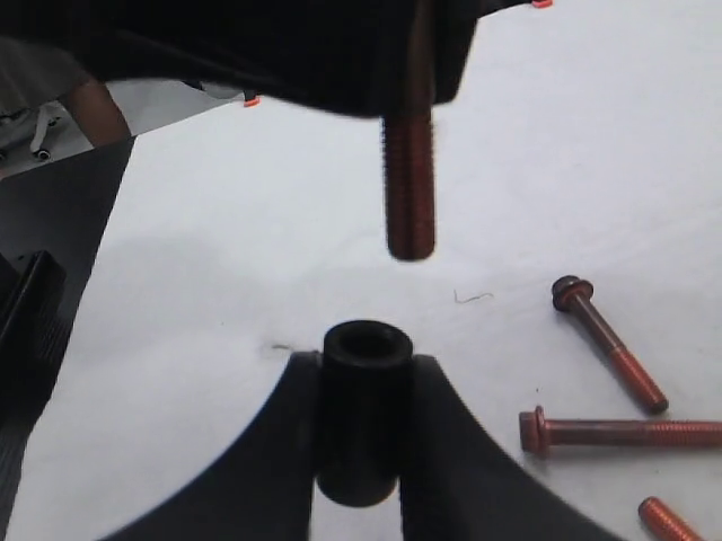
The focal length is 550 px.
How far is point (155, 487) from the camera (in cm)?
25.7
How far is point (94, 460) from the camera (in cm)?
27.8
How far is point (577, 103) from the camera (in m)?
0.418
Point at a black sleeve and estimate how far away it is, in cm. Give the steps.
Location: (361, 415)
Edge pixels: (355, 507), (373, 320)
Apparent size = sqrt((373 - 355)^2 + (507 - 320)^2) = 188 px
Real size: about 3.7 cm
Depth = focal length * real size / apparent size = 550 * 3.7 / 188 = 10.8 cm
